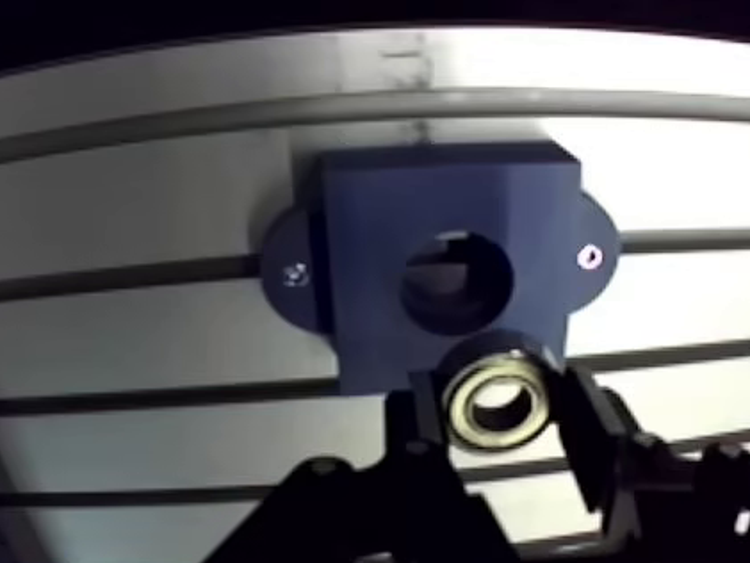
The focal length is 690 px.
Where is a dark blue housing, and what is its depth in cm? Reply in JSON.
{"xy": [423, 228], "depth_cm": 19.4}
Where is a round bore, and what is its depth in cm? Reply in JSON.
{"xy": [453, 282], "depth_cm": 22.7}
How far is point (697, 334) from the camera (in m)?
0.251
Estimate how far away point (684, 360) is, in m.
0.260
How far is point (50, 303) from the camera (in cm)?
22.1
